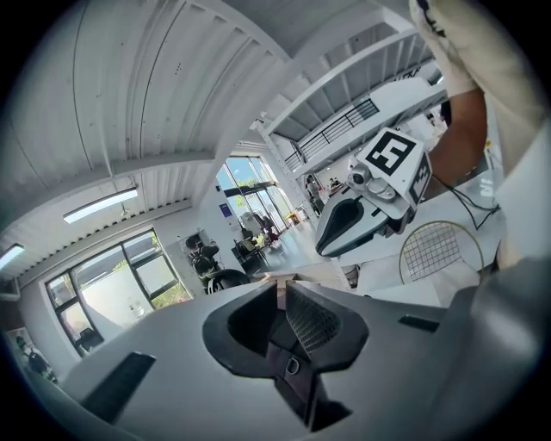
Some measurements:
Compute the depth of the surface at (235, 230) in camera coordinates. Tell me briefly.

Approximately 13.4 ft.

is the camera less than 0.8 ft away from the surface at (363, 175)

Yes.

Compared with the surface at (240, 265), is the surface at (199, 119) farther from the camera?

No.

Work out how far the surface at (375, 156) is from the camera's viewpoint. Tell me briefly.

0.5 ft or so.

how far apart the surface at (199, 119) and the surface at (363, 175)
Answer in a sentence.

They're about 7.1 ft apart.

